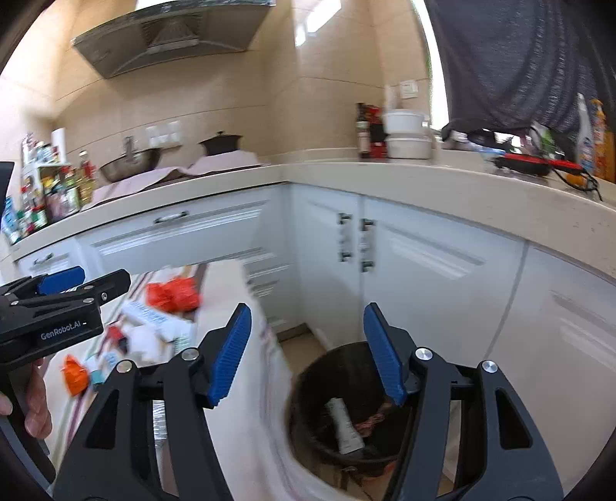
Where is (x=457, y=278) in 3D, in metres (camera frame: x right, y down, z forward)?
(0.226, 0.044, 0.306)

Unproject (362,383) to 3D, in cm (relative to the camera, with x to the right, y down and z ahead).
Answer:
(11.6, 29.0, 44.3)

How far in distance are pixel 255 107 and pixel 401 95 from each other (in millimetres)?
789

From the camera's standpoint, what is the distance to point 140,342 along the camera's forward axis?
212mm

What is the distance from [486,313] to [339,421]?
1.100 feet

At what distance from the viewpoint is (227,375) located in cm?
7.9

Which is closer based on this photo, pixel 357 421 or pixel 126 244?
pixel 357 421

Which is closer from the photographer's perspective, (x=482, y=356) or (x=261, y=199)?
(x=482, y=356)

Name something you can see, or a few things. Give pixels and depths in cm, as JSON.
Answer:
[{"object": "red wrapper", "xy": [173, 295], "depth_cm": 30.7}, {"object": "white tube", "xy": [345, 426], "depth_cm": 35.8}, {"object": "reddish scrap", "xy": [372, 420], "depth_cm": 36.8}, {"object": "black trash bin", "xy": [308, 389], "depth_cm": 39.8}, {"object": "beige L-shaped counter", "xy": [385, 174], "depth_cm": 35.8}]

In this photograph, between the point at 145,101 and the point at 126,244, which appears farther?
the point at 145,101

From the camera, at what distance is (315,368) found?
1.396ft

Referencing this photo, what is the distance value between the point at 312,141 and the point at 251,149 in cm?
50.8

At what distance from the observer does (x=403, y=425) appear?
13.30 inches

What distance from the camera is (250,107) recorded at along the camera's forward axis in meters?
1.141

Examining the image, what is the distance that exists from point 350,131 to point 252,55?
81.3 centimetres

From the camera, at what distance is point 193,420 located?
0.046 meters

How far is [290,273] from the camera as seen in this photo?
3.084ft

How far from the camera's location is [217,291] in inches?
14.95
